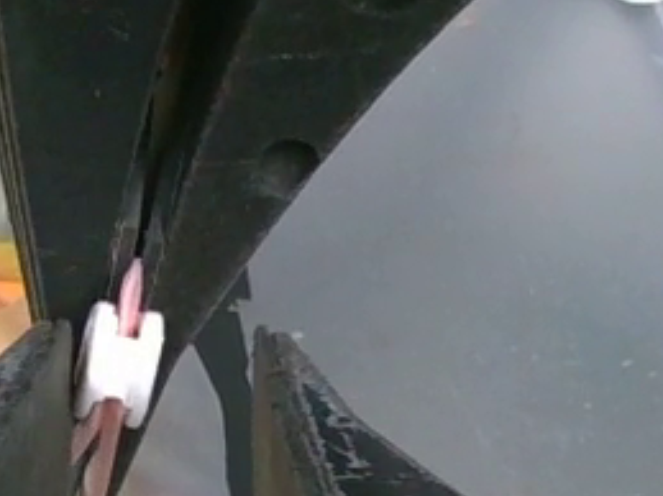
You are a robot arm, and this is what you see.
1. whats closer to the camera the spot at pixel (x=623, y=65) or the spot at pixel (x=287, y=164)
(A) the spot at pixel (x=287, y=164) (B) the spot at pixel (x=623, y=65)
A
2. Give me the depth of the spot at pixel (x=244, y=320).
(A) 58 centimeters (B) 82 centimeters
A
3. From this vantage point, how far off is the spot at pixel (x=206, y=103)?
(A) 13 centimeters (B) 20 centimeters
A
